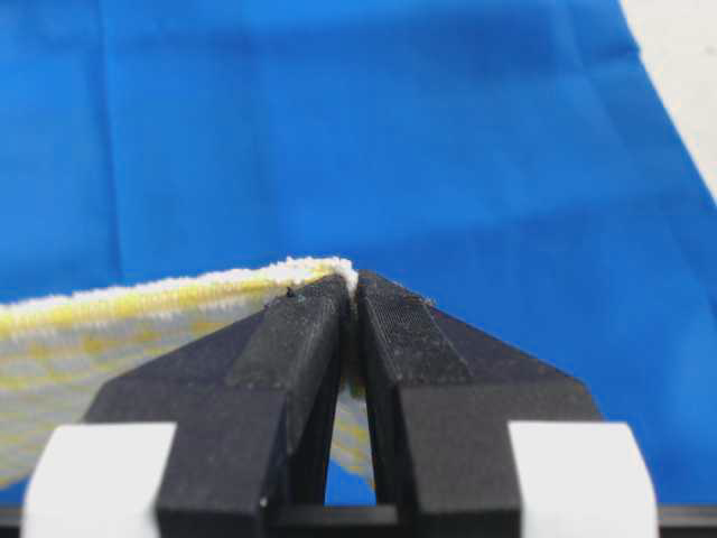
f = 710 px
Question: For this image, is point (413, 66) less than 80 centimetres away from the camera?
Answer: Yes

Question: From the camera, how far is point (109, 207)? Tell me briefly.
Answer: From the lens, point (109, 207) is about 35.1 centimetres away.

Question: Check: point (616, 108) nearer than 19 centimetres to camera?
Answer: No

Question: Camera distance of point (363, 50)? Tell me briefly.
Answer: The camera is separated from point (363, 50) by 40.3 centimetres.

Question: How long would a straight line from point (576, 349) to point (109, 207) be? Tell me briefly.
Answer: Point (576, 349) and point (109, 207) sit about 23.3 centimetres from each other.

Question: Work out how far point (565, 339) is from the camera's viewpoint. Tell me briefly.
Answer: From where the picture was taken, point (565, 339) is about 32.6 centimetres away.

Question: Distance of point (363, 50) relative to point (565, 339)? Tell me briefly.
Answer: Going straight from point (565, 339) to point (363, 50) covers 19.5 centimetres.

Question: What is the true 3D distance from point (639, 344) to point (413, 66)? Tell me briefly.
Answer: The 3D distance between point (639, 344) and point (413, 66) comes to 19.1 centimetres.

